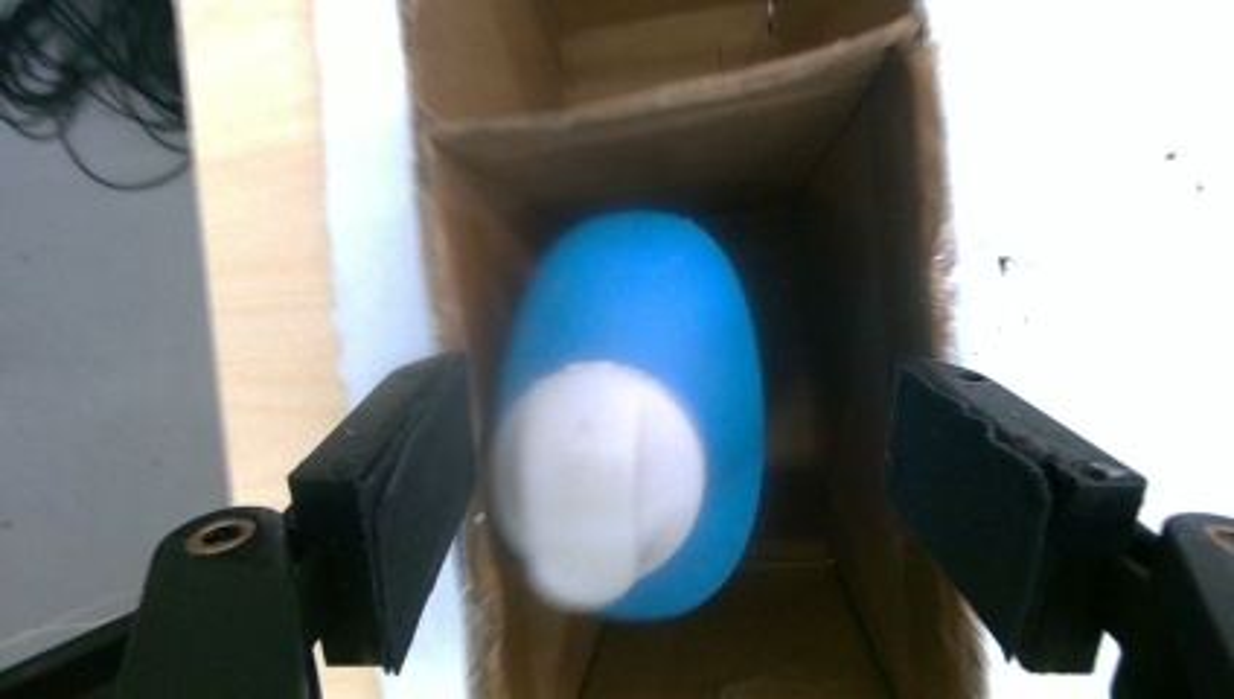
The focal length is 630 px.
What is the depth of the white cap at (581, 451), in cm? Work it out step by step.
True span ≈ 3.4 cm
Edges: (539, 380), (652, 570)
Span in the image = √((652 − 539)² + (570 − 380)²) = 221 px
Depth = focal length × true span / span in the image = 630 × 3.4 / 221 = 9.7 cm
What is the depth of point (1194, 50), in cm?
25.5
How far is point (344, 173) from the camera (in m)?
0.315
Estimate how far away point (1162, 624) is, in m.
0.058
